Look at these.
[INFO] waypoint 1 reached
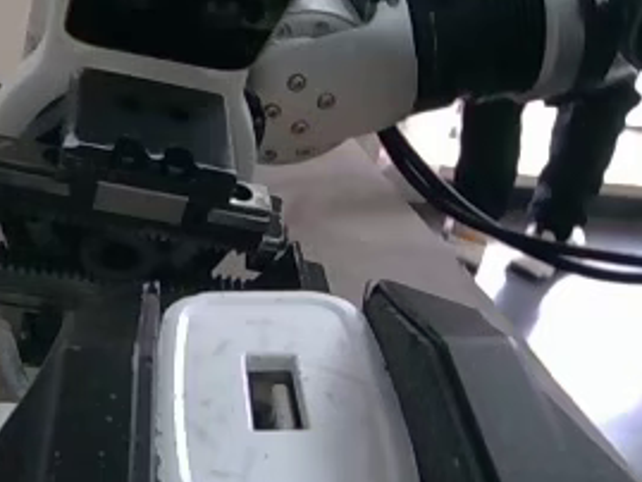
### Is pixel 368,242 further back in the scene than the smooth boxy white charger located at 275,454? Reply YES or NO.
YES

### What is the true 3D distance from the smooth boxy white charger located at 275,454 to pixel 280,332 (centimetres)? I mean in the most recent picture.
approx. 1.7 centimetres

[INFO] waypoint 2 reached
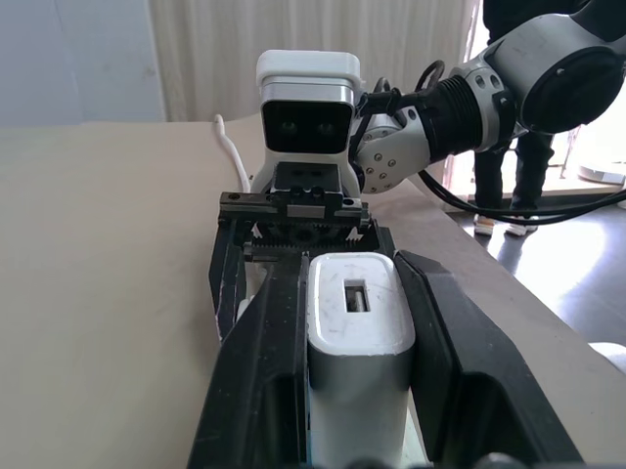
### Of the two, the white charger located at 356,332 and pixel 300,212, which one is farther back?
pixel 300,212

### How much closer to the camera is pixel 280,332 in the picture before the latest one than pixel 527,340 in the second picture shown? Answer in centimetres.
11.4 centimetres

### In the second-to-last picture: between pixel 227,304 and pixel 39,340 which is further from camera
pixel 39,340

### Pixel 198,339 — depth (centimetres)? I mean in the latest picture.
approx. 20.6 centimetres

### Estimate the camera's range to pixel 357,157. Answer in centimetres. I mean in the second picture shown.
approx. 26.6 centimetres

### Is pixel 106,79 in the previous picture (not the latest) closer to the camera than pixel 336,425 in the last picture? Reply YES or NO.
NO

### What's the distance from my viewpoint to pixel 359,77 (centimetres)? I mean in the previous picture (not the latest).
approx. 27.9 centimetres

